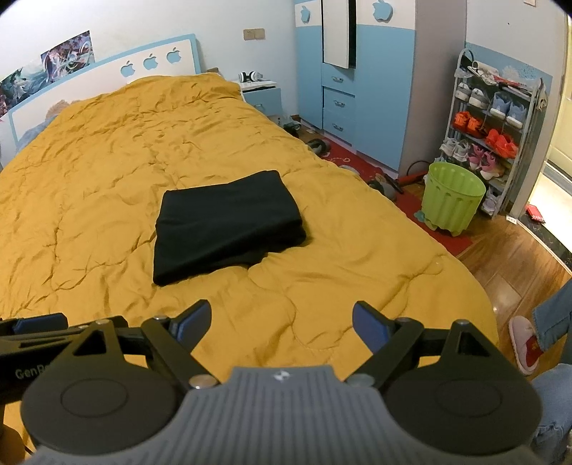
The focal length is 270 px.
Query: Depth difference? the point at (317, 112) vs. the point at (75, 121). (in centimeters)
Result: 96.2 centimetres.
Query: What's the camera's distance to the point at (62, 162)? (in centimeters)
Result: 84.4 centimetres.
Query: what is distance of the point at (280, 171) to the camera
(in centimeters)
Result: 58.4 centimetres.
